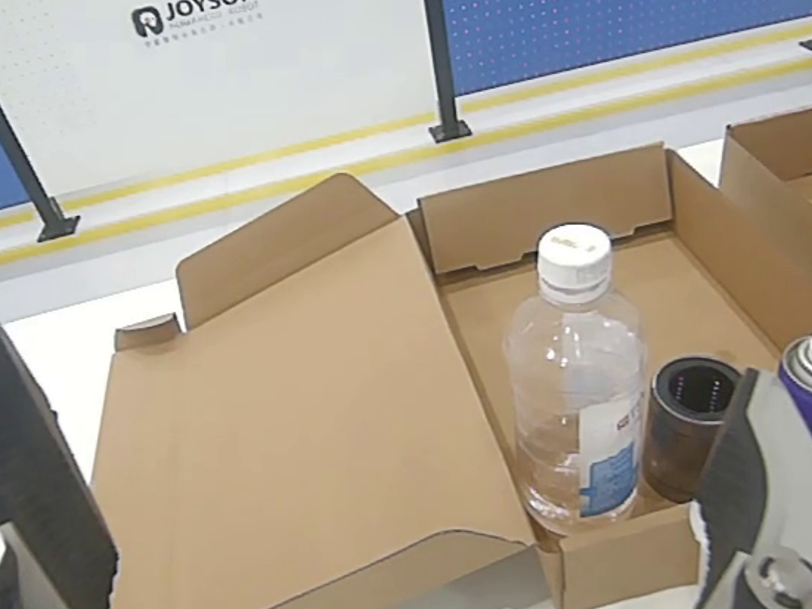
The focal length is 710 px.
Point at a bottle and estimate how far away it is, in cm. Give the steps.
Pixel: (573, 343)
Edges: (513, 385), (645, 370)
Apparent size = √((645 − 513)² + (385 − 370)²) = 133 px
Real size ≈ 6.0 cm
Distance = focal length × real size ÷ apparent size = 710 × 6.0 ÷ 133 = 32.0 cm
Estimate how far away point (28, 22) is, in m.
2.154
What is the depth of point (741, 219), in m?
0.484
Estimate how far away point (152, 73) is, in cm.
230.8
